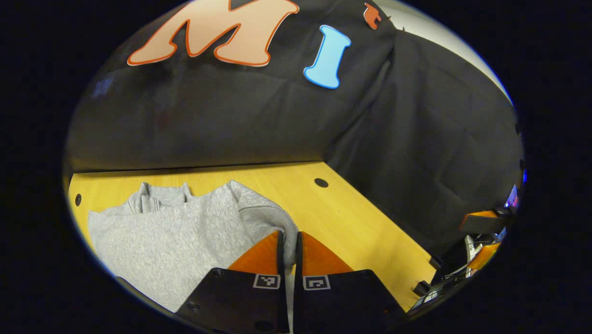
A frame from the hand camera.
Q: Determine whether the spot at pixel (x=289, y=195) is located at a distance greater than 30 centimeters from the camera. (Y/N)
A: Y
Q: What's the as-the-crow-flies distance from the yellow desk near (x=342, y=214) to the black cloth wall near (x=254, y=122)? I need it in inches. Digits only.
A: 14.8
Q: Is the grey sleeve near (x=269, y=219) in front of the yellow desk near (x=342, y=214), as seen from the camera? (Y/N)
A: Y
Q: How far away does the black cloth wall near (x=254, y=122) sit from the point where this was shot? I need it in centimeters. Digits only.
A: 37.6
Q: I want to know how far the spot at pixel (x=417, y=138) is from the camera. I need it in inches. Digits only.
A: 21.6
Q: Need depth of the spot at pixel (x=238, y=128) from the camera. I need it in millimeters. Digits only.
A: 364
